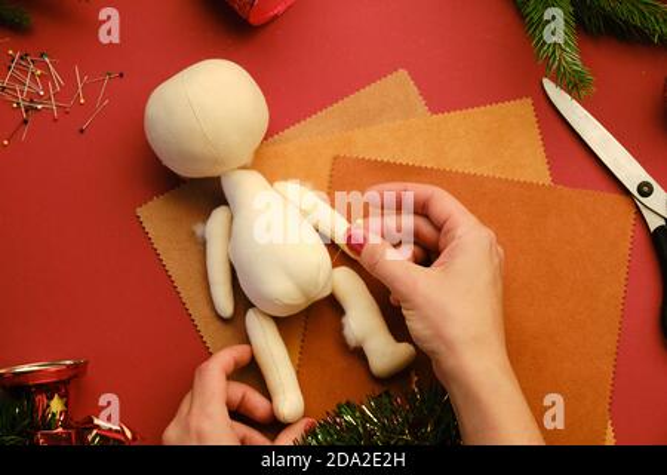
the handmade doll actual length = 8.9 inches
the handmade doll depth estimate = 26.7 inches
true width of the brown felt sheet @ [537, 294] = 8.4 inches
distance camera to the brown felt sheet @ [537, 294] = 28.7 inches
